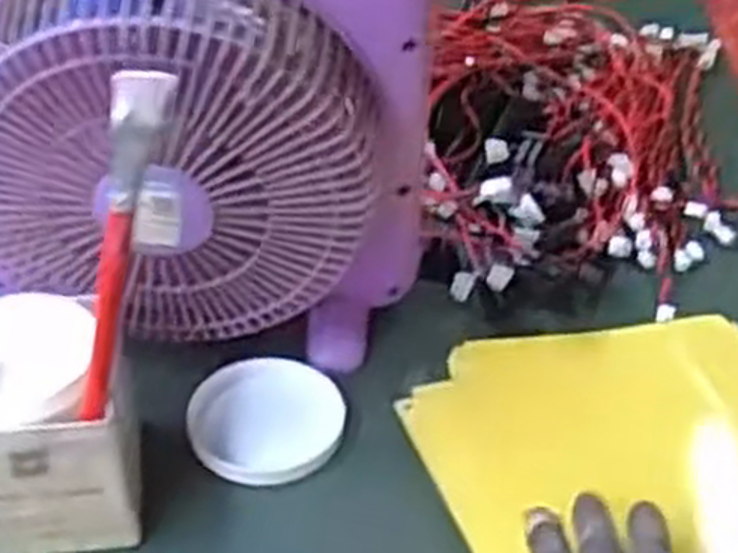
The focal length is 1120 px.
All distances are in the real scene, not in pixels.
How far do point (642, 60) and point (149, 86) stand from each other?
644 millimetres

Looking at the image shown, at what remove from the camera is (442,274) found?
0.840m

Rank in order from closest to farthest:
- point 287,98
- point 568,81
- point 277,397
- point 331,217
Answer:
point 287,98 → point 331,217 → point 277,397 → point 568,81

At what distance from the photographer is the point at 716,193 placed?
91.6 cm

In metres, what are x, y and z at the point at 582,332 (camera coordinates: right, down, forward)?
(0.142, 0.039, 0.788)

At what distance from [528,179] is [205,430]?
0.320m

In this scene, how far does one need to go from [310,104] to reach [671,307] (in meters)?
0.327

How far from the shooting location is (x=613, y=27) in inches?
41.59

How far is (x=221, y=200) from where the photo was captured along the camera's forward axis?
65.6cm

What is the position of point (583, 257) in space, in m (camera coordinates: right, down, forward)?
(0.146, -0.012, 0.808)

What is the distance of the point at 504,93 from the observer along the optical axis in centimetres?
98.4

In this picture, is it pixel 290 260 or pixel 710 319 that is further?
pixel 710 319

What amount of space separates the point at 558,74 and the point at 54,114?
518mm

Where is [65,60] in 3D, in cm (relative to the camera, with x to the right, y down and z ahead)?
(-16.2, -11.6, 59.0)

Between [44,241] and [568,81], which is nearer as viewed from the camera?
[44,241]

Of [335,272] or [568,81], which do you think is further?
[568,81]

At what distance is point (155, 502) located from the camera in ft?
2.270

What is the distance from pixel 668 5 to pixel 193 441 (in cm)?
71.7

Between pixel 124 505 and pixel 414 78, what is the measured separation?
303 millimetres

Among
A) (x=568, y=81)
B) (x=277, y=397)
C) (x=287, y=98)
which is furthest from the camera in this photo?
(x=568, y=81)

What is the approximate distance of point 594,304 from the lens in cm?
81.0

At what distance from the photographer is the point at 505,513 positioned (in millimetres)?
657

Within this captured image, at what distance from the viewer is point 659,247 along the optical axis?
2.809 ft
